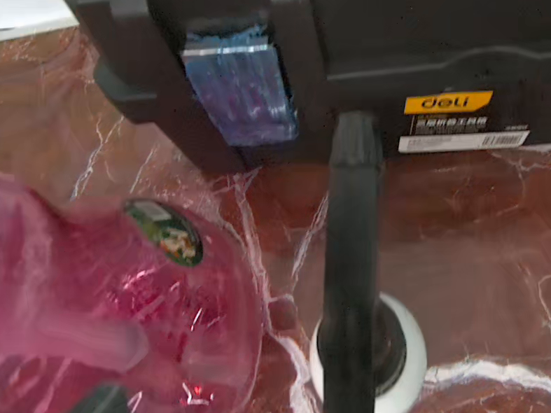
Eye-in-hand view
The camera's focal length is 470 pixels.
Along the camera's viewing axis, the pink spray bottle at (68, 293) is 16.7 centimetres out.
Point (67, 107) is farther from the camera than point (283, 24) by 21.8 centimetres.
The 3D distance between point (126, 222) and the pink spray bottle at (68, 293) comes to 5.5 centimetres.
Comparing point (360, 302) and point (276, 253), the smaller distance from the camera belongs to point (360, 302).
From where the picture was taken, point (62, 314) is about 16.5 centimetres away.
